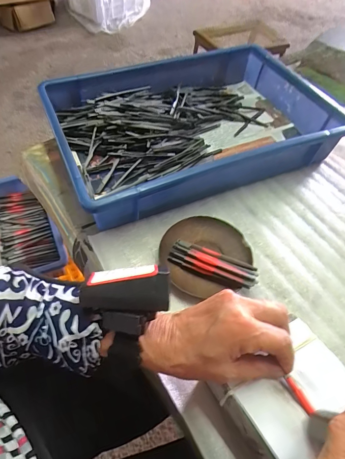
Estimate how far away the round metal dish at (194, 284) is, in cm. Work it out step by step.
Opposite edges: (158, 258), (253, 258)
True span ≈ 12.2 cm
Apparent span = 253 - 158 = 95 px
Focal length ≈ 300 px
Distance from the camera = focal length · true span / apparent span = 300 · 12.2 / 95 = 38.5 cm
